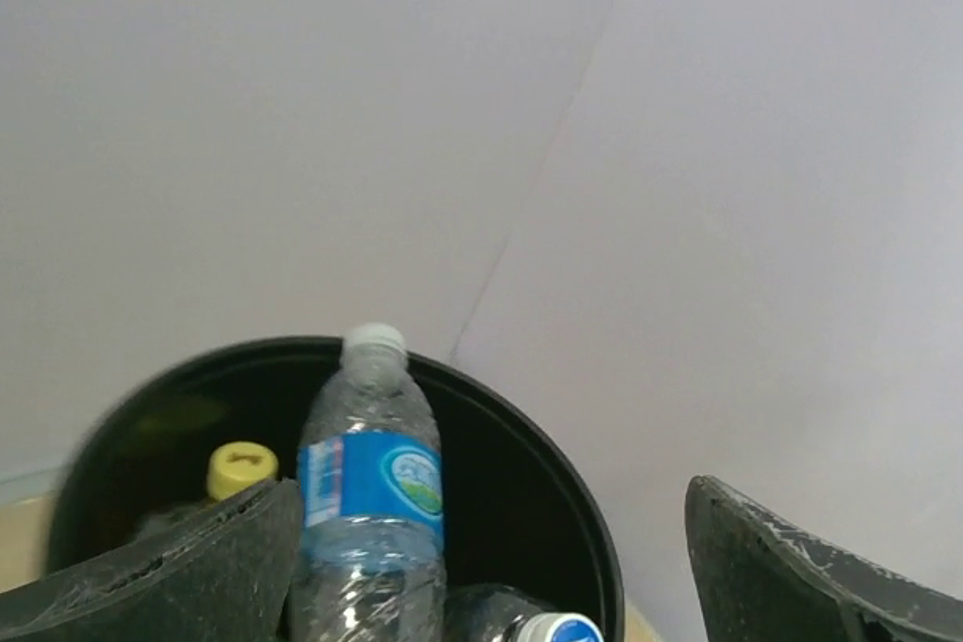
Taking the gripper as zero, is the blue-labelled bottle at pixel (369,581)'s sideways error toward the camera's right or left?
Answer: left
Gripper's leading side when heading for the blue-labelled bottle at pixel (369,581), camera view: right or left?
Answer: left
